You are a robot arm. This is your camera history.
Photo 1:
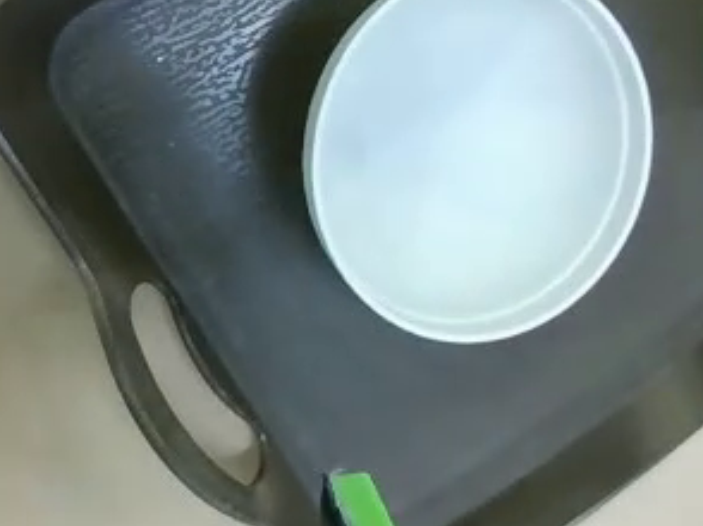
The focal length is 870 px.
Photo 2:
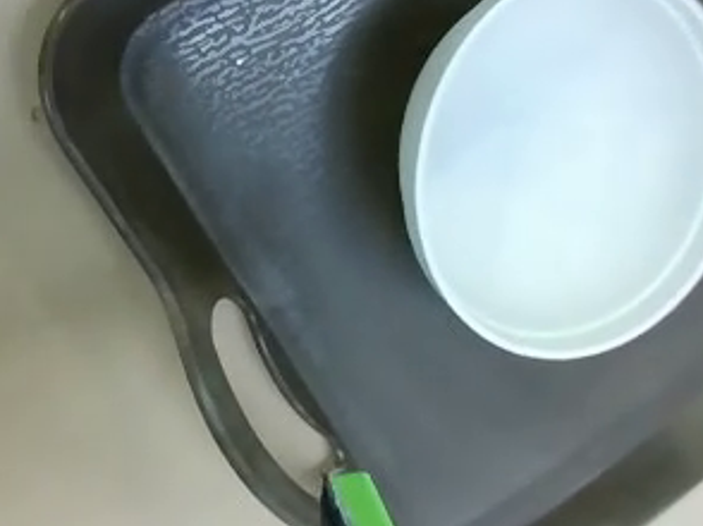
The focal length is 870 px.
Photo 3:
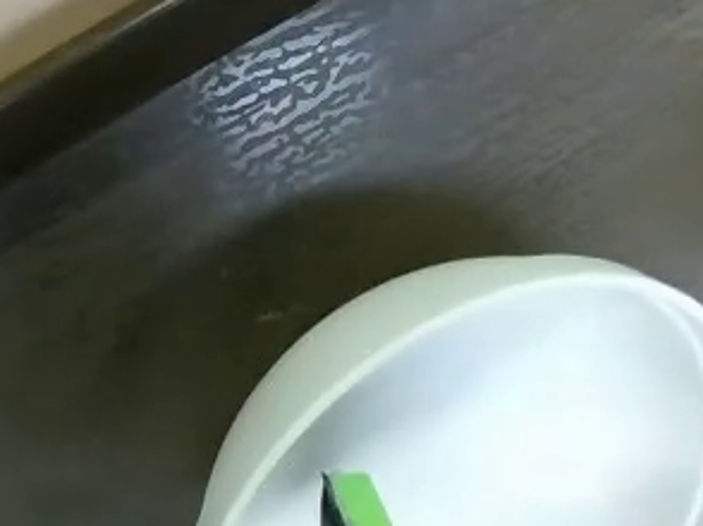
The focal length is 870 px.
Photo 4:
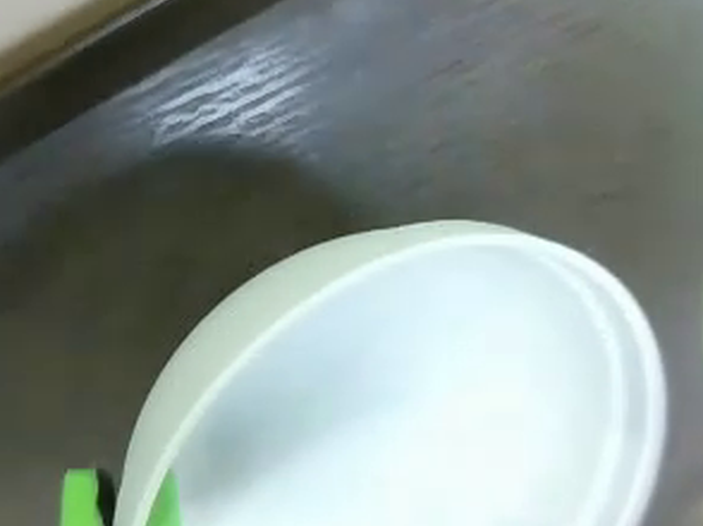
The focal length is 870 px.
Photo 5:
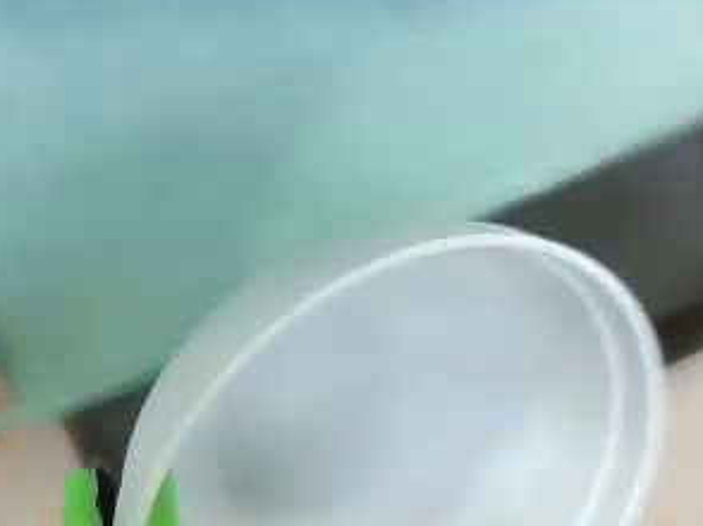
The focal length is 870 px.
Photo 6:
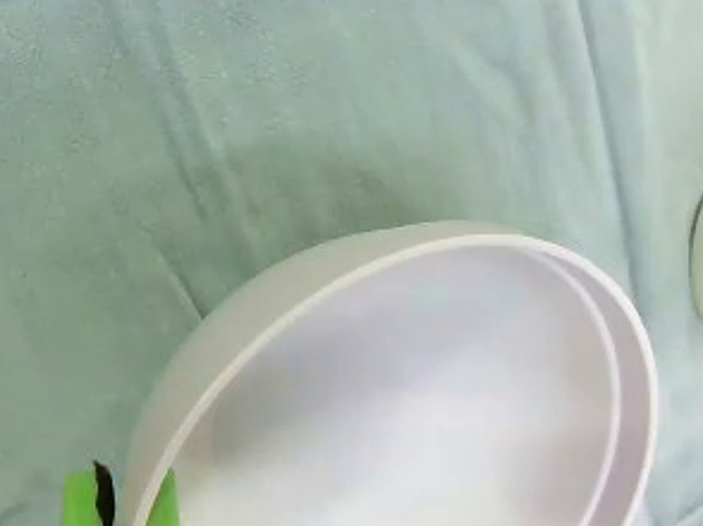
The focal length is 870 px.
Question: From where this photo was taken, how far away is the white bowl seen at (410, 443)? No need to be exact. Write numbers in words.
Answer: Twenty centimetres.

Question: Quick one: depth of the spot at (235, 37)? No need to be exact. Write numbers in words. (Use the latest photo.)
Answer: Seventeen centimetres.

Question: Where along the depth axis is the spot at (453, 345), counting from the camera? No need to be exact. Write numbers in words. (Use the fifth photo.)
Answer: Nineteen centimetres.

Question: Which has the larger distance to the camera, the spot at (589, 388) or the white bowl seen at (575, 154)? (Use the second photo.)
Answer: The spot at (589, 388).

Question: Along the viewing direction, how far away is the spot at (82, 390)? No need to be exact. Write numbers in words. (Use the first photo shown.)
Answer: Twenty-nine centimetres.

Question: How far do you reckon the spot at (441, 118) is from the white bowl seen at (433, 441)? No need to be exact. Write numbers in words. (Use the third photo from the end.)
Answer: Nine centimetres.

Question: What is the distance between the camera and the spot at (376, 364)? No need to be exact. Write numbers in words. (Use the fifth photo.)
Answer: Eighteen centimetres.

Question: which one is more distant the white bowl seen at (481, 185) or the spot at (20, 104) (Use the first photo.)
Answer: The white bowl seen at (481, 185).

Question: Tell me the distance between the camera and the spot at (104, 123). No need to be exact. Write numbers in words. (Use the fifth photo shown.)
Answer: Thirty-five centimetres.

